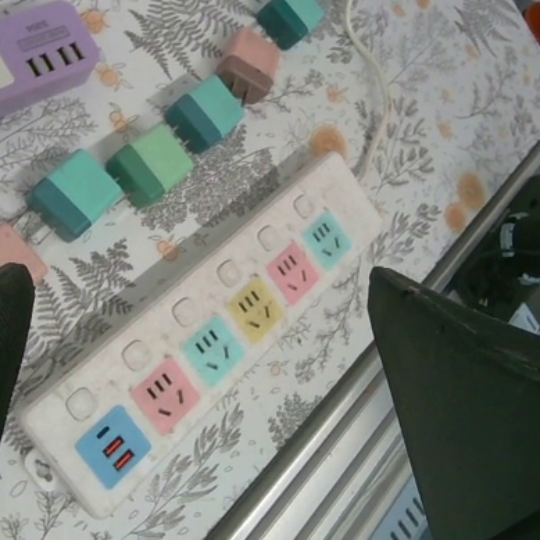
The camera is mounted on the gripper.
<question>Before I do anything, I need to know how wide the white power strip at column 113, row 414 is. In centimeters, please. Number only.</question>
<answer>7.5</answer>
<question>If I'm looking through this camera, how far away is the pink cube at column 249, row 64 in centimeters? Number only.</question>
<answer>41.6</answer>
